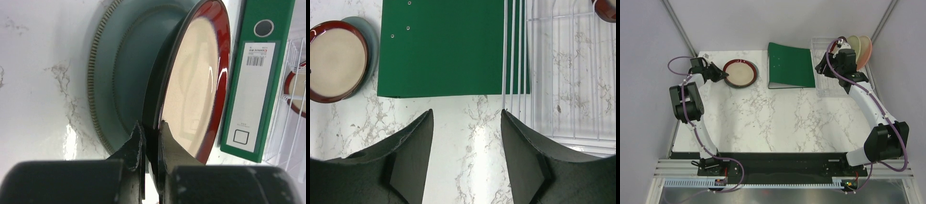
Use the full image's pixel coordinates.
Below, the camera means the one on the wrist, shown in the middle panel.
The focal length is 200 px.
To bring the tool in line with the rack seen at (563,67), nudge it right.
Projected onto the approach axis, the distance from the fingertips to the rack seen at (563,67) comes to 0.161 metres.
